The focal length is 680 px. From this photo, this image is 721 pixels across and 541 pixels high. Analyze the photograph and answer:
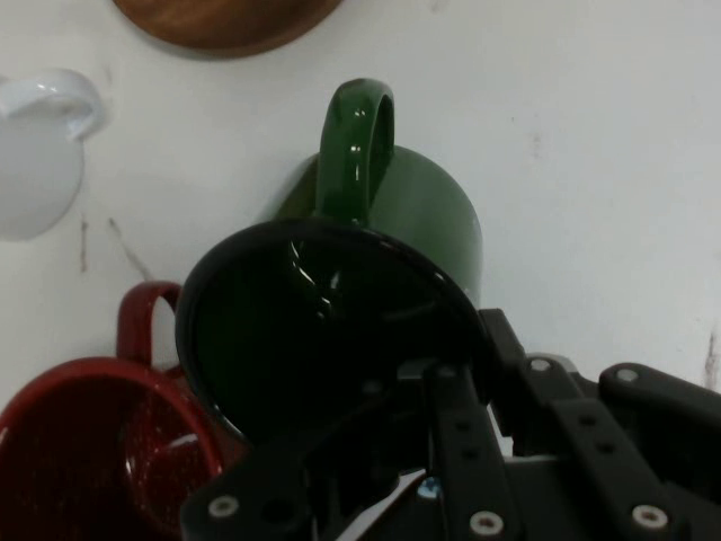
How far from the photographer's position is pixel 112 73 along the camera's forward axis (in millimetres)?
344

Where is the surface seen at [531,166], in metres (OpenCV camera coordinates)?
(0.075, -0.046, 0.303)

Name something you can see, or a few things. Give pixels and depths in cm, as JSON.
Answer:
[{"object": "white mug", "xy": [34, 169], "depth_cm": 30.8}, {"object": "red mug", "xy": [103, 452], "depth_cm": 30.0}, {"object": "green mug", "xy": [417, 215], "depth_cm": 18.4}]

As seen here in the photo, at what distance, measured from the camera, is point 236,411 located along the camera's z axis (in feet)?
0.673

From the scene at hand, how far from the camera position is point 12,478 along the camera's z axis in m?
0.247

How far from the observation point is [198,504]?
109 millimetres

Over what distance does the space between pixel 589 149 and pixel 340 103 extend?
16.3 cm

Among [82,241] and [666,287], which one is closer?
[666,287]

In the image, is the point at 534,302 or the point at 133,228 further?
the point at 133,228

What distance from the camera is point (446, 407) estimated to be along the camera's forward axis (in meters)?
0.130

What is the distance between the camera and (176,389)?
0.759 feet

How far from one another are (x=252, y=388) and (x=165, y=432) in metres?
0.122

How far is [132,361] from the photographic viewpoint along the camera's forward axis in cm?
24.6

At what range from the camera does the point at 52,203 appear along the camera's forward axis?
32.8 cm

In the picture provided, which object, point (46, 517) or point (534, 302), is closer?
point (46, 517)

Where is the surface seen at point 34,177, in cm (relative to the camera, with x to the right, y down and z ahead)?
(-14.7, -4.1, 31.0)

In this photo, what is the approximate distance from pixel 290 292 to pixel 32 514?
134 millimetres

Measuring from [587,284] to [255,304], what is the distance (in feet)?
0.505
